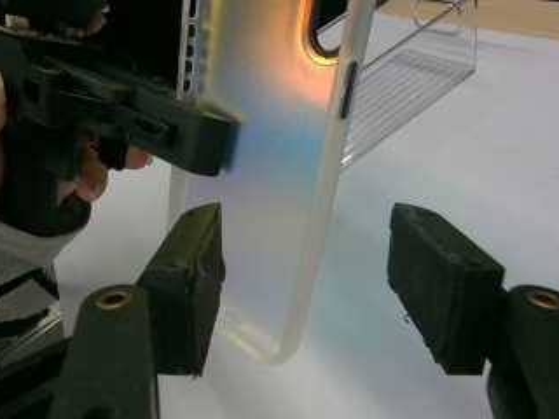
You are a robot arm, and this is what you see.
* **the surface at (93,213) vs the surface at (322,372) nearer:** the surface at (322,372)
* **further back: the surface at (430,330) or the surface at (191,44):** the surface at (191,44)
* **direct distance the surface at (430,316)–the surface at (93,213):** 42.2 cm
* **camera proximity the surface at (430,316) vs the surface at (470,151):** the surface at (430,316)
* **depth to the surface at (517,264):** 22.2 cm
